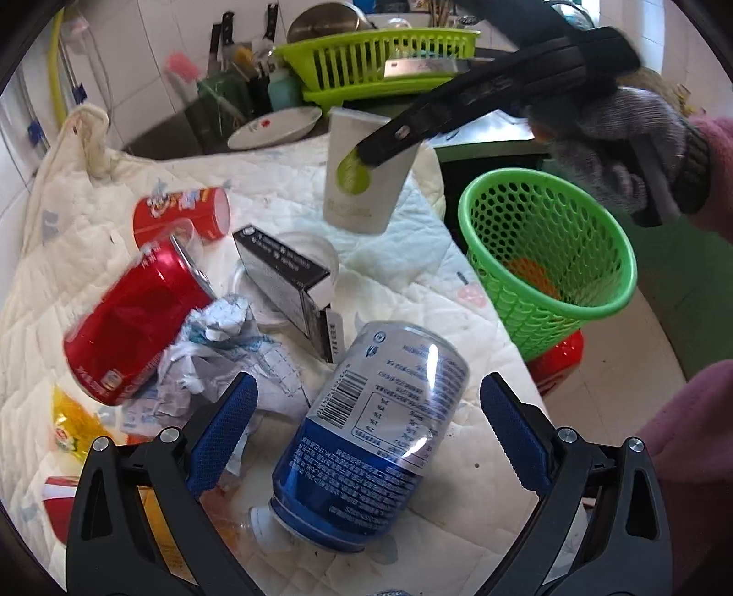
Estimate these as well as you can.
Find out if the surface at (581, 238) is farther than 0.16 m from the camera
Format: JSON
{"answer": true}
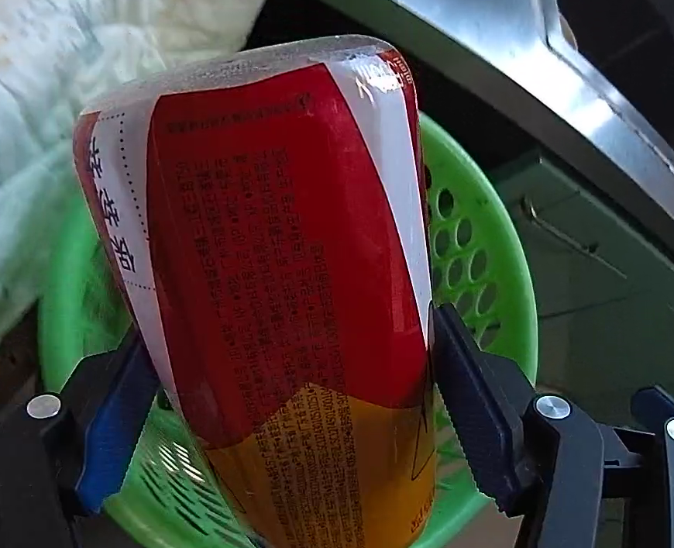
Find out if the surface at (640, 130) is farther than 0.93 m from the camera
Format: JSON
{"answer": false}
